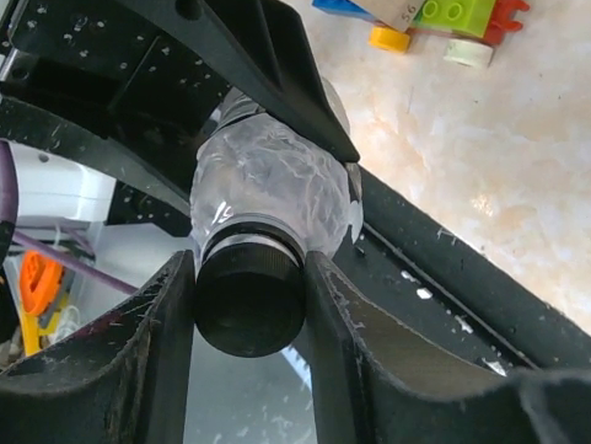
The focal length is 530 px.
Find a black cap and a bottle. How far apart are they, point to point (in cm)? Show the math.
Black cap: pixel (248, 292), depth: about 13.2 cm
Bottle: pixel (270, 202), depth: about 16.0 cm
Offset in the image plane: about 2.2 cm
Depth offset = 16.0 - 13.2 = 2.8 cm
Straight-line distance = sqrt(offset in the image plane^2 + depth offset^2) = sqrt(2.2^2 + 2.8^2) = 3.6 cm
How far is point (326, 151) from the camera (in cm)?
19.3
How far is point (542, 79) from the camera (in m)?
0.299
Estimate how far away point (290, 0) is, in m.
0.473
